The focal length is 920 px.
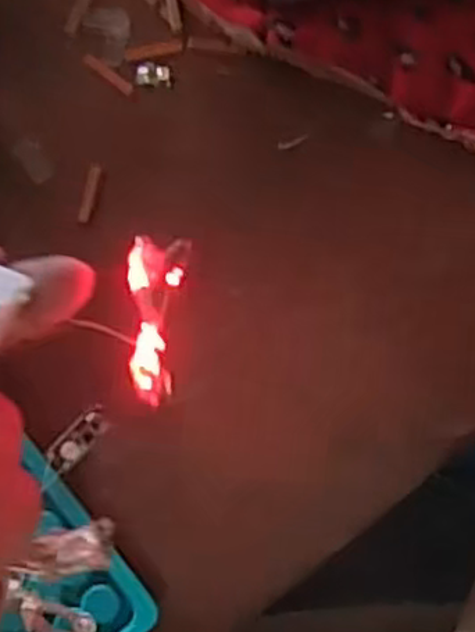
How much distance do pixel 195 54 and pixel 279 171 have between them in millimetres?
56

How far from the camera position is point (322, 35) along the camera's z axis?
339 mm

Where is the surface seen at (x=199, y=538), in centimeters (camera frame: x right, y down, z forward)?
(-1.3, 7.7, 32.8)

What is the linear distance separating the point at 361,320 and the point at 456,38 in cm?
11.1

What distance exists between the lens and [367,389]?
33.1cm

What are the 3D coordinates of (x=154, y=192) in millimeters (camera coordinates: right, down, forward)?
(-30, -46, 347)

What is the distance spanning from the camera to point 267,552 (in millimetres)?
326

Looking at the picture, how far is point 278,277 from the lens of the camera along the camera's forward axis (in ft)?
1.12

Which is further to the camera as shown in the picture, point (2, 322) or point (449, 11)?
point (449, 11)

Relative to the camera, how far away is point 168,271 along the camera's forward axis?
256 millimetres

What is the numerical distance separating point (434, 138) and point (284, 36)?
6.7cm

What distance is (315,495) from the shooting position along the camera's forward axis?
0.33 meters

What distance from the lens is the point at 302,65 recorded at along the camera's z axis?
0.34 meters

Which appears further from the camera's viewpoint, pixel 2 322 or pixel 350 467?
pixel 350 467

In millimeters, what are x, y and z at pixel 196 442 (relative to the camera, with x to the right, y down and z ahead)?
(-14, 45, 334)

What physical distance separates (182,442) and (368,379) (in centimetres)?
7.0

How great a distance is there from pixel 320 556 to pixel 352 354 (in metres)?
0.07

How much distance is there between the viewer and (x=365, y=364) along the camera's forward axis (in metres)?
0.33

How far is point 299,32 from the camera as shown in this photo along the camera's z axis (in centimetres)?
33.9

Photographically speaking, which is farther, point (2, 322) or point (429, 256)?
point (429, 256)

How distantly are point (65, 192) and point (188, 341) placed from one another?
7.1 centimetres
